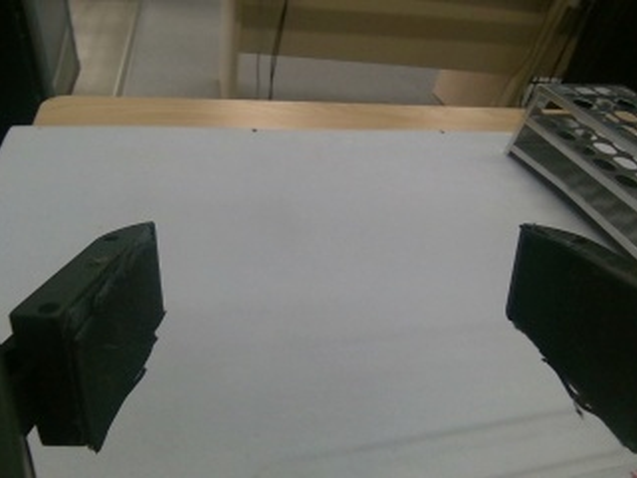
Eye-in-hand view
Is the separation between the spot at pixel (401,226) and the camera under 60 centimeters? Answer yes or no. yes
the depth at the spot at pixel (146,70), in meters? 2.084 meters from the camera.
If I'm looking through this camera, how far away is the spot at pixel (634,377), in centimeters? Looks like 7.7 centimeters.
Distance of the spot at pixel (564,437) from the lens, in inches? It's 8.9 inches away.
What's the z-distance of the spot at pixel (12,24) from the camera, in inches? Approximately 41.8 inches.
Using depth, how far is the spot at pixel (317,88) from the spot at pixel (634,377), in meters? It comes to 2.299 meters.
